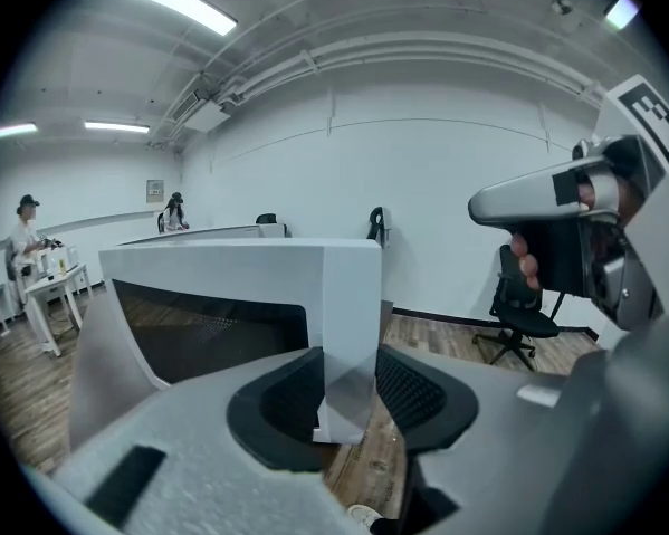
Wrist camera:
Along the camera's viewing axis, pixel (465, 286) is 1.52 m out.
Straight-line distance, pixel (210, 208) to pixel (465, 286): 4.37 m.
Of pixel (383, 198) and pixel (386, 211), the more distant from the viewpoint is pixel (383, 198).
